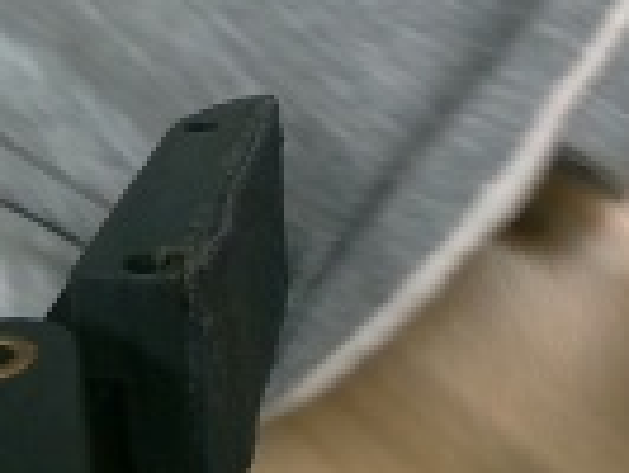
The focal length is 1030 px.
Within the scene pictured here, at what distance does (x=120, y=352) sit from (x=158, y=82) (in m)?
0.042

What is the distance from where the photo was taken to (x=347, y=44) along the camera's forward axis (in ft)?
0.344

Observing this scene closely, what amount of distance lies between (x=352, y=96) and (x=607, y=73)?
0.026m

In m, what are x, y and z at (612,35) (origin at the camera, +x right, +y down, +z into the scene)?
(0.030, -0.020, 0.099)

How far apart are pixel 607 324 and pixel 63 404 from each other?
0.227 ft

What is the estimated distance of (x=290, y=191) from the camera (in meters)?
0.100

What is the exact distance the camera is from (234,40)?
0.106 meters

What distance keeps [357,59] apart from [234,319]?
3.5 centimetres

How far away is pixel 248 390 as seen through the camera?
8.4 centimetres

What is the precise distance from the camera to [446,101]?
0.333 ft

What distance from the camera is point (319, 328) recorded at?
0.100m

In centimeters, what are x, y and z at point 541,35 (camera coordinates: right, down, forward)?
(2.3, -2.0, 10.0)

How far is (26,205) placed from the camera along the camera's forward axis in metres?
0.103

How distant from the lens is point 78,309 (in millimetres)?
70

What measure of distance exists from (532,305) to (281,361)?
0.032 meters

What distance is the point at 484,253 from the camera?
111 mm

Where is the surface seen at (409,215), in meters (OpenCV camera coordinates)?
(0.009, -0.002, 0.098)
